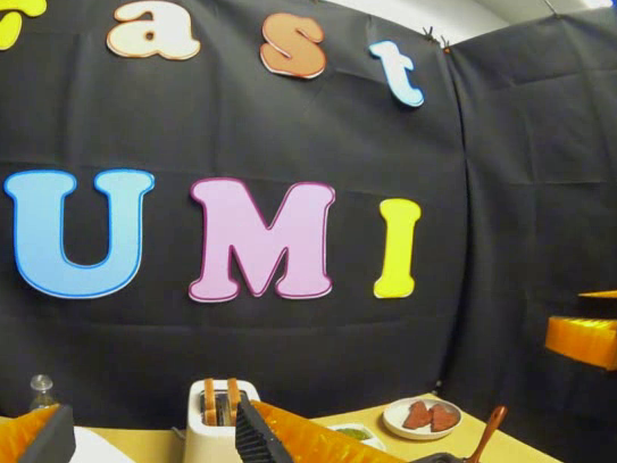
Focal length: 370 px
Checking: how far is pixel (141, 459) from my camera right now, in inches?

Pixel (141, 459) sits about 19.8 in away.

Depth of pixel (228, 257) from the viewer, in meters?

I'd estimate 0.789 m.

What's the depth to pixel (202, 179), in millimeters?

Maybe 774 mm.

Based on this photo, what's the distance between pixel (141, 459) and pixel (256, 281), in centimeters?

approx 49.5 cm

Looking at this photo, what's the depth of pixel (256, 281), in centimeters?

Maybe 81.7 cm.

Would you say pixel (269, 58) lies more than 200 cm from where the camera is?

No.

